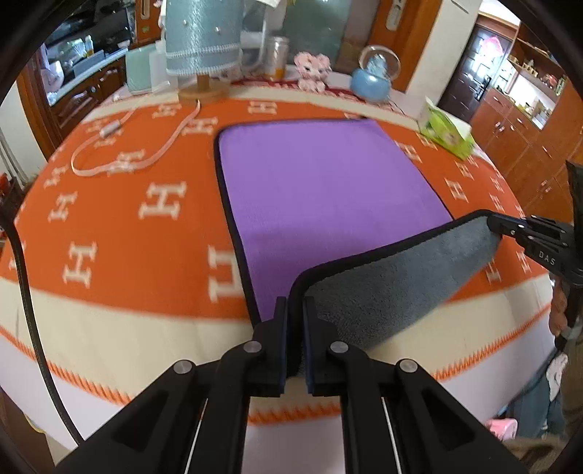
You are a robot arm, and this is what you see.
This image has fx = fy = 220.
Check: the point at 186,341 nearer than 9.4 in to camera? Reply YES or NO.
YES
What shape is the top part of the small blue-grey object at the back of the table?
A round ring
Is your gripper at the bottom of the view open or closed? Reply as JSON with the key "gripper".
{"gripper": "closed"}
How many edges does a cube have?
A cube has 12 edges.
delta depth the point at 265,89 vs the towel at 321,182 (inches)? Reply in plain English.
In this image, the point at 265,89 is behind the towel at 321,182 by roughly 5.4 in.
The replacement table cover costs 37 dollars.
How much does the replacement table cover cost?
The replacement table cover costs 37 dollars.
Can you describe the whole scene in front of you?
A table with an orange and cream patterned cover holds a purple sheet with black edging, and part of it is folded over to show a grey side. A black gripper at the bottom and another at the right are at the fold. Several small items, including a pink figure and a green and white packet, sit along the back of the table.
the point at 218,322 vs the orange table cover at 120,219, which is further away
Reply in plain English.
Comparing how far the point at 218,322 and the orange table cover at 120,219 are from the camera, the farther is the orange table cover at 120,219.
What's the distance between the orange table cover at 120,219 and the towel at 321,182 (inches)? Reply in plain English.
The towel at 321,182 lies at a distance from the orange table cover at 120,219 of about 8.8 in.
